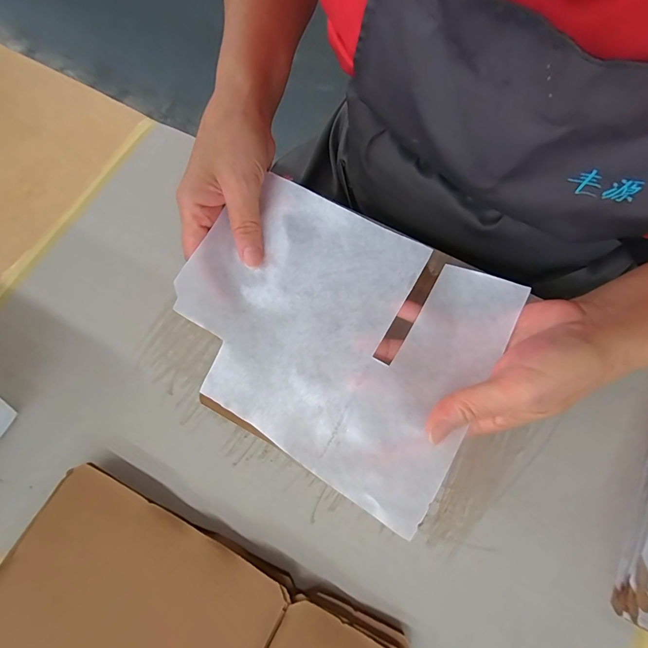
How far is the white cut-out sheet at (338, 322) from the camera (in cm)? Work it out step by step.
Edge pixels: (176, 302), (466, 434)
Physical size ≈ 23.4 cm
Size in the image = √((466 − 176)² + (434 − 302)²) = 319 px
Focal length ≈ 370 px
Distance = focal length × physical size ÷ size in the image = 370 × 23.4 ÷ 319 = 27.1 cm
